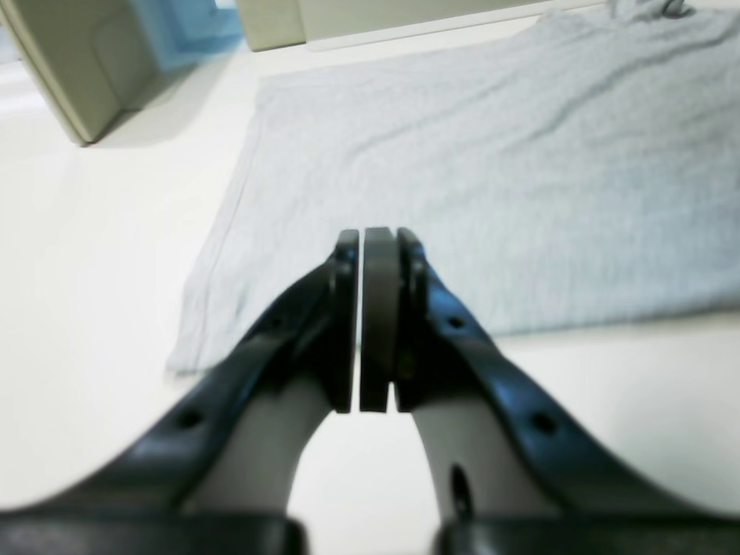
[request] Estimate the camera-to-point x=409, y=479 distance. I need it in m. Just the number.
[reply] 0.213
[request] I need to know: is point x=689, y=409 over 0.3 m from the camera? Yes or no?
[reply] No
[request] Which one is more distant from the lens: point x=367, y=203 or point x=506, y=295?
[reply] point x=367, y=203
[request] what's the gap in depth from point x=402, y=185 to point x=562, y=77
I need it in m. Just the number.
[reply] 0.088
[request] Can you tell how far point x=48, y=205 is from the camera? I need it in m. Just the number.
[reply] 0.396
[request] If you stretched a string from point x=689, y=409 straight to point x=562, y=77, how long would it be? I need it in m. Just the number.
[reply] 0.367
